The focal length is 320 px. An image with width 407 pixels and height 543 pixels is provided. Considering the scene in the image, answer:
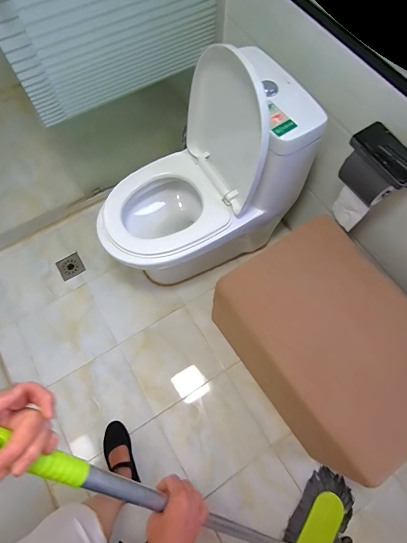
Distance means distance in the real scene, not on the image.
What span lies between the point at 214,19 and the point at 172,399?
4.340 feet

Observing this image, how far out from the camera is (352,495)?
1076 millimetres

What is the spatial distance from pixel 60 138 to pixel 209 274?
100.0 centimetres

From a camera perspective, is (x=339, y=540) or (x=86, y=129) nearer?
(x=339, y=540)

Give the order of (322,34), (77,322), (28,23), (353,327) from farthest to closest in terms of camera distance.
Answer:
(77,322) → (353,327) → (322,34) → (28,23)

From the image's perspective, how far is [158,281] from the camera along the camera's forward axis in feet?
4.393

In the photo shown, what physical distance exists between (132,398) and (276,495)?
0.591m

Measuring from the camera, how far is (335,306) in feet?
3.816

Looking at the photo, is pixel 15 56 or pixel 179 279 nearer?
pixel 15 56

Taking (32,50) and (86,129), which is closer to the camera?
(32,50)

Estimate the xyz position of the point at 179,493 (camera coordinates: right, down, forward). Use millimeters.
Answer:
(-36, 334, 485)

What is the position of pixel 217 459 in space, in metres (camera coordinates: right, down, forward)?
(0.049, 0.650, 1.117)

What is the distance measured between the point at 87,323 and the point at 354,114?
1205 mm

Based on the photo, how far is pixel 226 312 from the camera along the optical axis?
128.0 cm

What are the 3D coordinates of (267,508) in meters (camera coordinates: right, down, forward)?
(0.214, 0.793, 1.079)

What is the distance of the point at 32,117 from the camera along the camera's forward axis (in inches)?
63.55

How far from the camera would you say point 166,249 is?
101.4 centimetres

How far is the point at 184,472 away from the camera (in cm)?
107.6

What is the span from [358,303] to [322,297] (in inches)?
4.69

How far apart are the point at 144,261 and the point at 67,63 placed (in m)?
0.624

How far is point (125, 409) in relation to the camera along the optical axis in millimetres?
1170

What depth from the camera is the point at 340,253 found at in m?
1.132

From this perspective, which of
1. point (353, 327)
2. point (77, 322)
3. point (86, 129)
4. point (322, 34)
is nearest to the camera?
point (322, 34)
